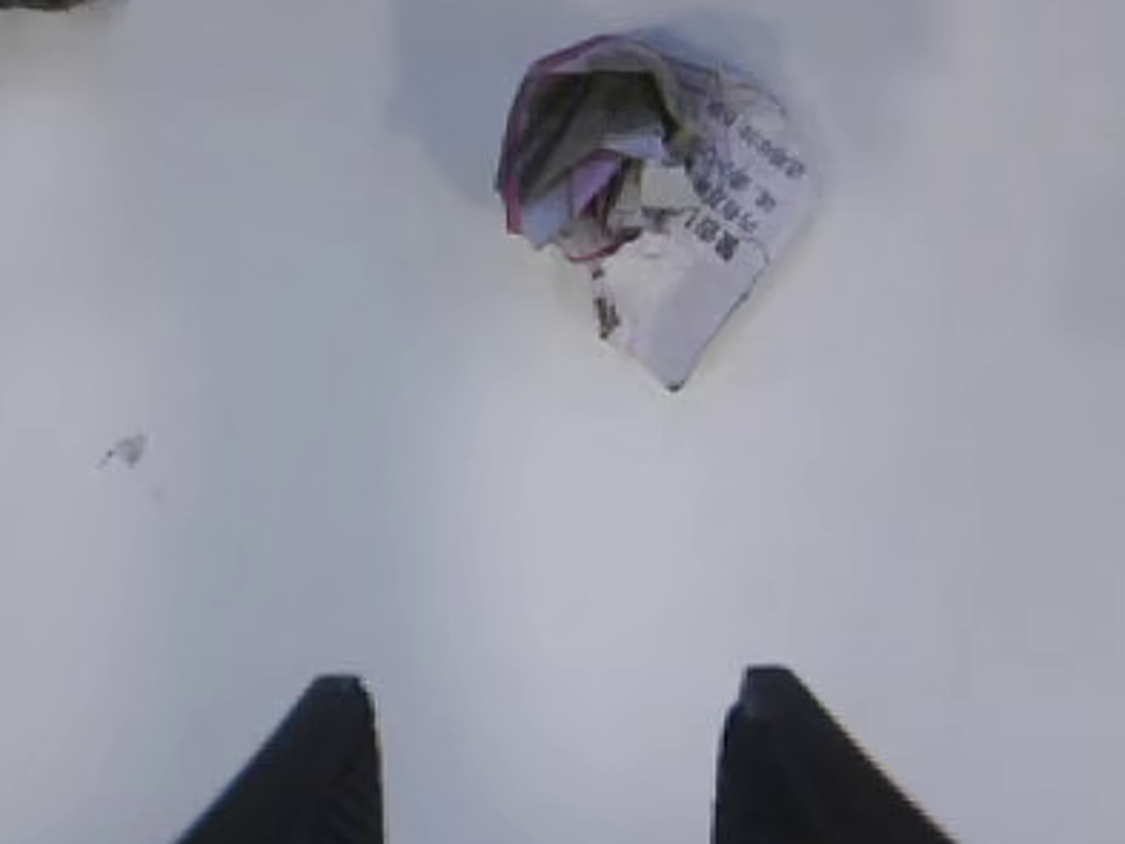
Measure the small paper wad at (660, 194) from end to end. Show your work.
Physical size: about 5.0 cm
Edges: (522, 87), (761, 273)
Size in pixels = sqrt((761 - 522)^2 + (273 - 87)^2) = 303 px
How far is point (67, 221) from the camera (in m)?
0.238
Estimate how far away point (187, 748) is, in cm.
26.0
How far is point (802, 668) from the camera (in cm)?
25.5
